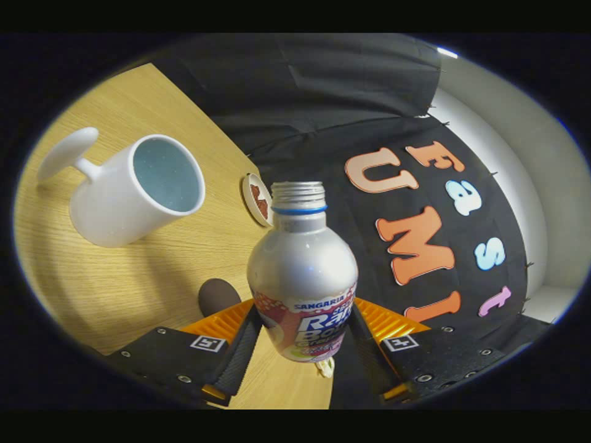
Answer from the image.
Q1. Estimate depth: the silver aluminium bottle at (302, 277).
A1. roughly 90mm

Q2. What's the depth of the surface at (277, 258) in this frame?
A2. roughly 95mm

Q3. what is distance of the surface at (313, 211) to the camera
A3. roughly 96mm

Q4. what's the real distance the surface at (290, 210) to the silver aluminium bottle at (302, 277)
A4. roughly 36mm

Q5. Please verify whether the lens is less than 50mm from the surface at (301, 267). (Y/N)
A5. N

